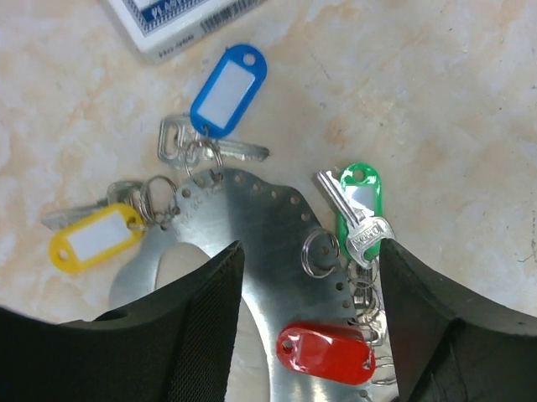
To separate the silver key at (62, 218) from the red tag at (324, 351) by inserting the gripper between them, on which side of the silver key at (62, 218) does it enter in the image, left or right?
a: right b: left
a
Is the claim 'the silver key at (62, 218) is not on the left side of the photo' correct?
a: yes b: no
b
If the blue tag at (237, 77) were shoved sideways into the green tag at (361, 182), which side of the blue tag at (237, 77) would take the hit, right or left, as the camera sees it?
a: left b: right
b
